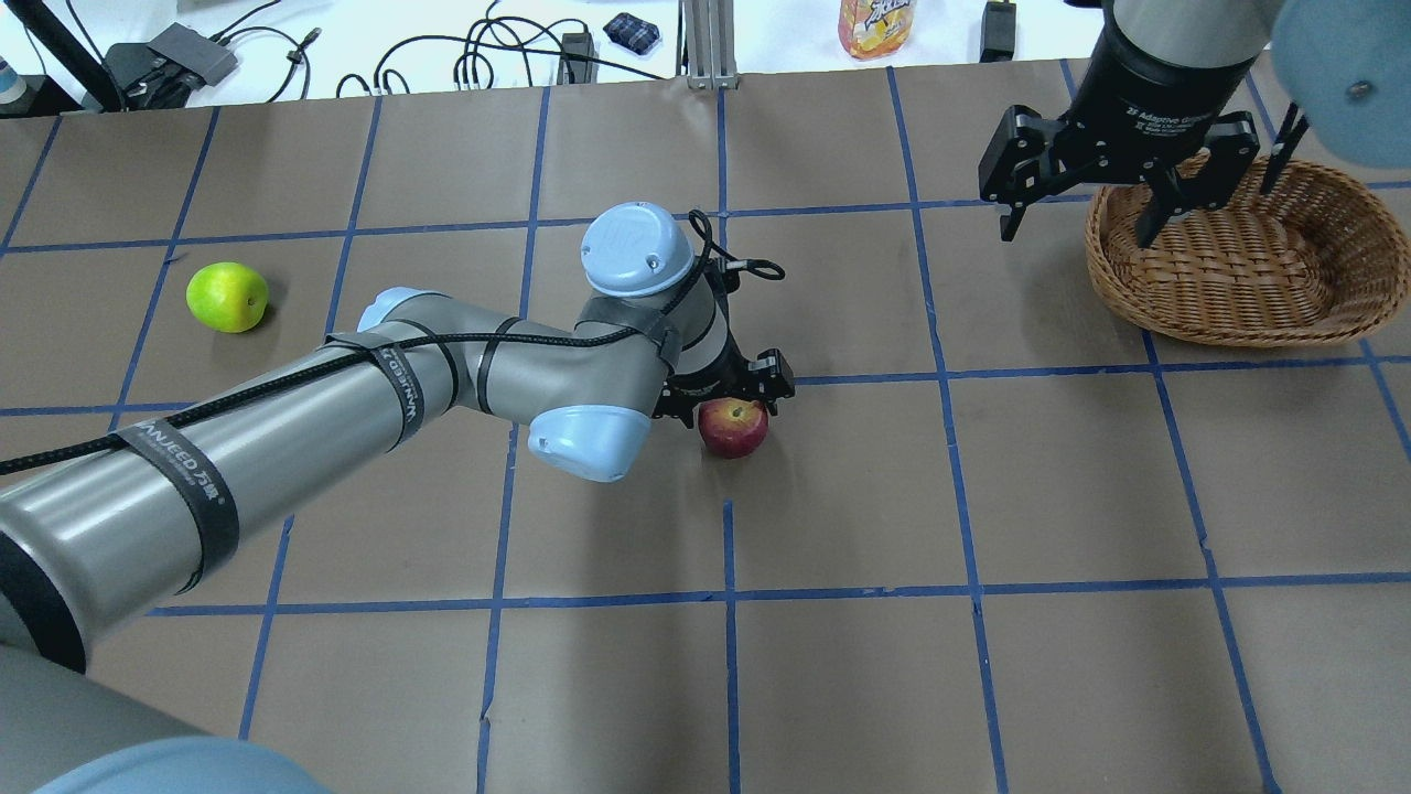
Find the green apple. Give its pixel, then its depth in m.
(229, 297), 0.895 m
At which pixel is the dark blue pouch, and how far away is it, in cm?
(638, 35), 120.4 cm
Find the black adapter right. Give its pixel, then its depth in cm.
(998, 21), 116.7 cm
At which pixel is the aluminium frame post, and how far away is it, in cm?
(709, 24), 97.2 cm
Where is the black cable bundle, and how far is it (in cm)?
(568, 40), 120.9 cm
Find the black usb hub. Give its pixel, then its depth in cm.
(163, 72), 122.8 cm
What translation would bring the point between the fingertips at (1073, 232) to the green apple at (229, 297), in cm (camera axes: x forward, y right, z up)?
34.8, -81.6, -0.1
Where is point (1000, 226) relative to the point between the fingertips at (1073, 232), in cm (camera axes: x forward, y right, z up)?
-0.5, -5.4, 0.3
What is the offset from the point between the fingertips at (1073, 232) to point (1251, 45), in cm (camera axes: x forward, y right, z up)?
-18.0, 0.0, 5.1
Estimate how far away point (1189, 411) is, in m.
0.840
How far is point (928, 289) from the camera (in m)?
0.919
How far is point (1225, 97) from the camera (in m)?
0.397
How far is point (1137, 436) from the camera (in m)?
0.831
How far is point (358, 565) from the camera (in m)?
0.820
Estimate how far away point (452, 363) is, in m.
0.525
